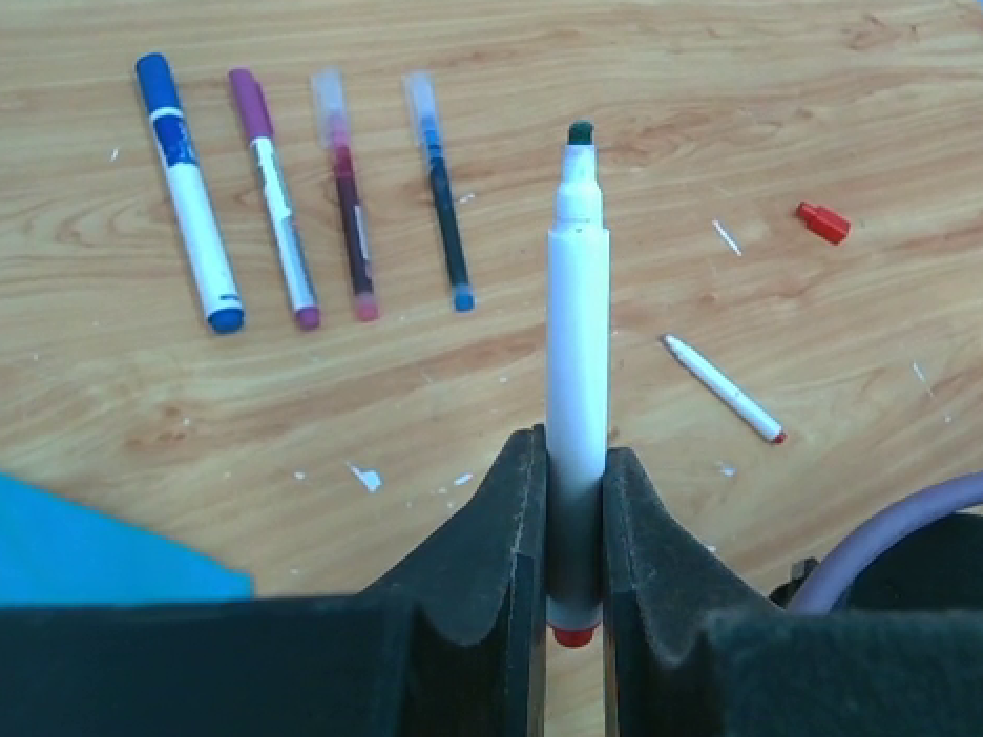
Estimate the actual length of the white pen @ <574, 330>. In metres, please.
0.080
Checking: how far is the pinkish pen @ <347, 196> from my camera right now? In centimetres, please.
39.8
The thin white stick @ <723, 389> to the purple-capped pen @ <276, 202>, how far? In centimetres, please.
24.0
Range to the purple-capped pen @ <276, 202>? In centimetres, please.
38.2
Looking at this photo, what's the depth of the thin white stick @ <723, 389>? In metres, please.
0.432
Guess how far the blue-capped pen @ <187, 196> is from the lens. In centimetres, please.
36.3
